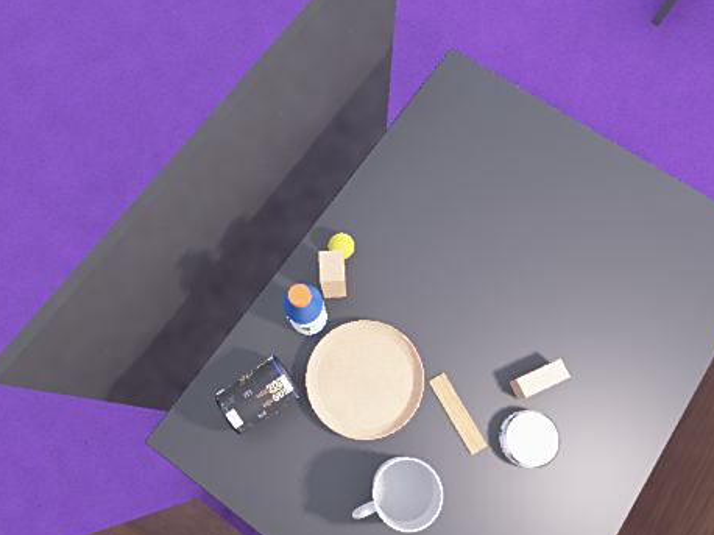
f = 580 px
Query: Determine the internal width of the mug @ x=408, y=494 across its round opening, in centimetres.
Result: Roughly 9 cm
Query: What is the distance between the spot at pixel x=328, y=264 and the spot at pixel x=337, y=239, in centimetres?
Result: Roughly 9 cm
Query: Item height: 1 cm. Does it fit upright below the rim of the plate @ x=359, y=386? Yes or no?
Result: Yes
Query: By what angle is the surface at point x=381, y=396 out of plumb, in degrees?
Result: Roughly 90°
